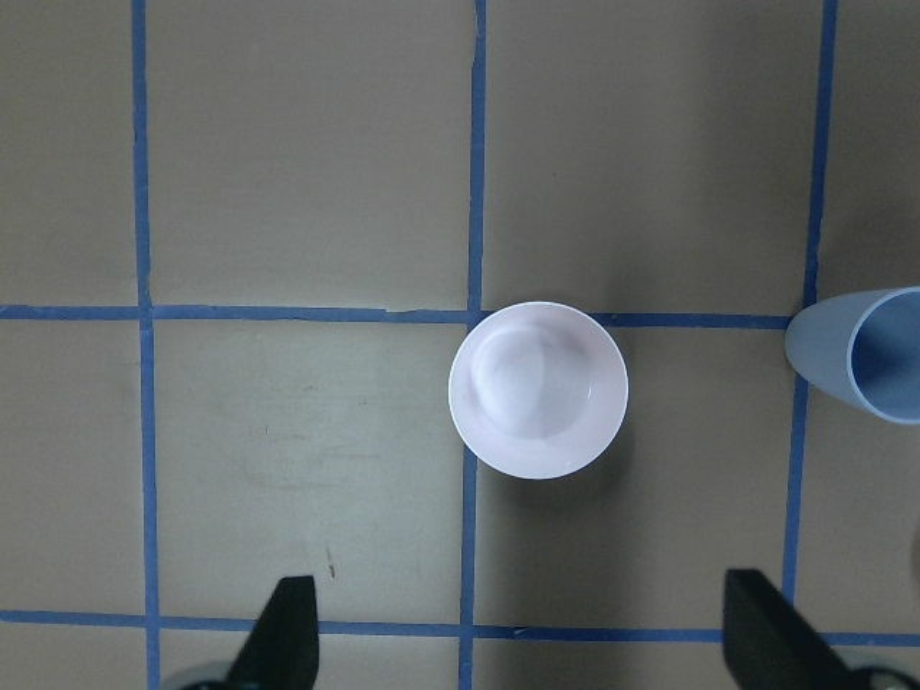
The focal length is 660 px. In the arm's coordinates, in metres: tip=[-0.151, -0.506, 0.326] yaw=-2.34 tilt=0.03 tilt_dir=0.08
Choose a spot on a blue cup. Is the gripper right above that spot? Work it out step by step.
Blue cup: pixel (848, 358)
Going straight down, the gripper lands at: (491, 387)
Error right in the image ≈ 0.206 m
Error up in the image ≈ 0.029 m
Image right, in the arm's axes = (cos(yaw), sin(yaw)) = (cos(-2.34), sin(-2.34)) = (-0.696, -0.718)
Image up, in the arm's axes = (-sin(yaw), cos(yaw)) = (0.718, -0.696)
Move = error right · image right + error up · image up = 0.206 · (-0.696, -0.718) + 0.029 · (0.718, -0.696) = (-0.123, -0.168) m
New position = tip + move = (-0.151, -0.506) + (-0.123, -0.168) = (-0.274, -0.674) m
Distance to move = √((-0.123)² + (-0.168)²) = 0.208 m
Lined up (within 0.02 m)? 0.208 ≥ 0.02, so no
